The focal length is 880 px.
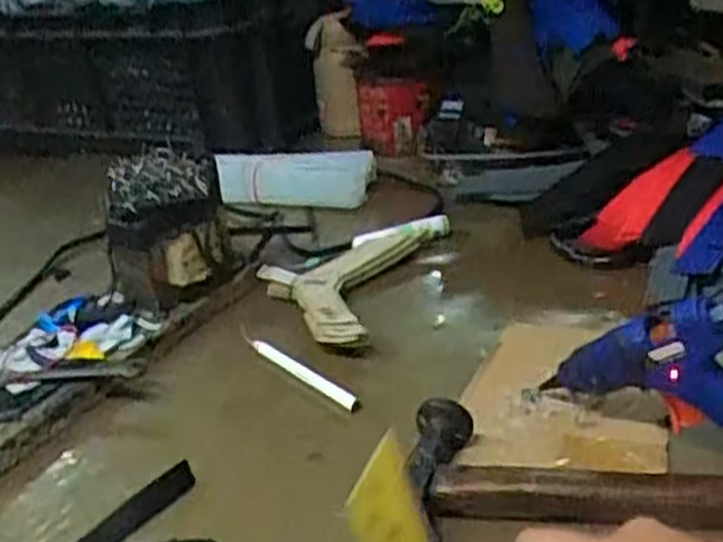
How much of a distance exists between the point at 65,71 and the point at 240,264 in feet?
1.567

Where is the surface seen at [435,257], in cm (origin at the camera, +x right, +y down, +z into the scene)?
(6.3, -1.2, 74.9)

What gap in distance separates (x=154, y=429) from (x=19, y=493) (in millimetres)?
89

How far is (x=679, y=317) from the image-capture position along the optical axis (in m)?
0.451

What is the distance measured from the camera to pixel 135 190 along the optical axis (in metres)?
0.649

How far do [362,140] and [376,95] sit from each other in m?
0.077

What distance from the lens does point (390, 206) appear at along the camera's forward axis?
2.858 ft

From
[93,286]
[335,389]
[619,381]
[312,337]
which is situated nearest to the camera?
[619,381]

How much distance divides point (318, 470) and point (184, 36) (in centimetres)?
59.7

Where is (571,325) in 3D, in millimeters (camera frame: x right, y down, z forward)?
(145, 38, 611)

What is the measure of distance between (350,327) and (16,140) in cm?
74.1

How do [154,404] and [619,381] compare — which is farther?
[154,404]

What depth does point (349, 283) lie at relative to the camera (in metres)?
0.704

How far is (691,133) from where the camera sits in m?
0.685

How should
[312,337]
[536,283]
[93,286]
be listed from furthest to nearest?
[93,286] > [536,283] > [312,337]

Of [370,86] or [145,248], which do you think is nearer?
[145,248]

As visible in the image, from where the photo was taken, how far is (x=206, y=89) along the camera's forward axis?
3.266 ft

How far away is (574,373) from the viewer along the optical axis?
0.507 m

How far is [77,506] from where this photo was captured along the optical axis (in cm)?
50.2

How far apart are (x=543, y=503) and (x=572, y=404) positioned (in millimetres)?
91

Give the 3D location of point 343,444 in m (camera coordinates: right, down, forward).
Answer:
(-0.011, 0.105, 0.534)

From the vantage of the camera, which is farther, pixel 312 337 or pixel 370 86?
pixel 370 86

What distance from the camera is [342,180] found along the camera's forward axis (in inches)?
33.45
